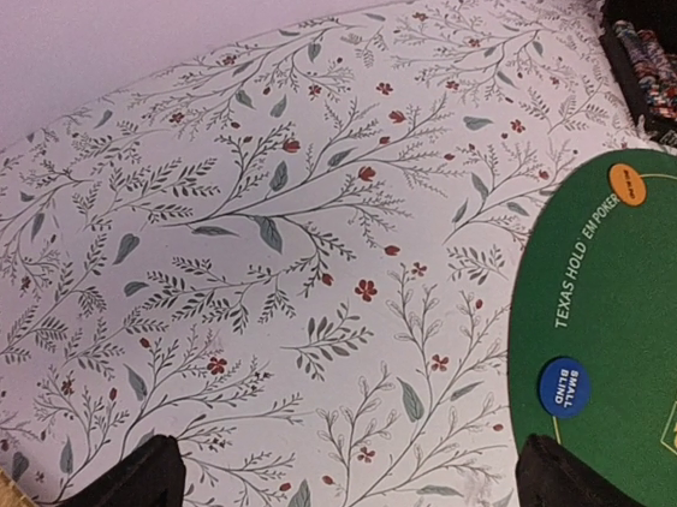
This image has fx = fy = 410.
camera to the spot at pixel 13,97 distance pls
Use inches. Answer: 13
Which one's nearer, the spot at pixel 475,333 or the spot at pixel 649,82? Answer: spot at pixel 475,333
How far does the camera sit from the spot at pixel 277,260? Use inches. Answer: 13
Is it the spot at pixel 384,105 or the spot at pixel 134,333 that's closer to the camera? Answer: spot at pixel 134,333
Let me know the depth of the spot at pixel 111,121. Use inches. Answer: 15
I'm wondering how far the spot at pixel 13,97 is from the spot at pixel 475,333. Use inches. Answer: 20
